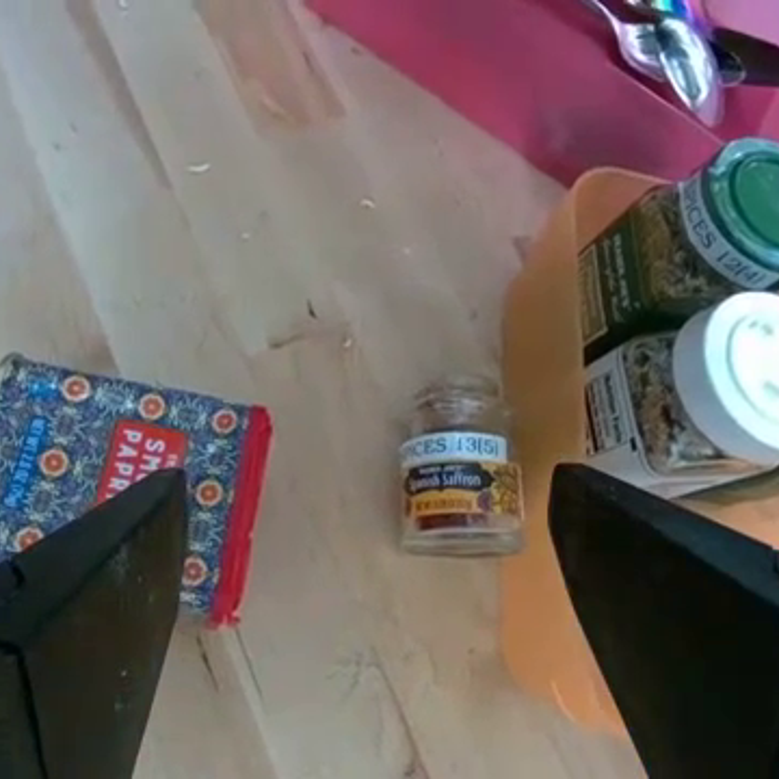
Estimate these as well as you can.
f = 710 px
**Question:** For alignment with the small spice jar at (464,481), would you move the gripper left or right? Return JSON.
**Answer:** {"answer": "right"}

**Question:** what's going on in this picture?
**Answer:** a gripper is over a light wooden surface with a small saffron jar, a patterned paprika tin, an orange bin holding spice jars and a pink container with spoons.

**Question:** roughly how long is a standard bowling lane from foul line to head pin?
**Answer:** about 60 feet, or 18 meters

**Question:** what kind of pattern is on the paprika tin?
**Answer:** it has a busy blue pattern dotted with round orange and white flower-like shapes.

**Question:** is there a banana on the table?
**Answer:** no, there isn't

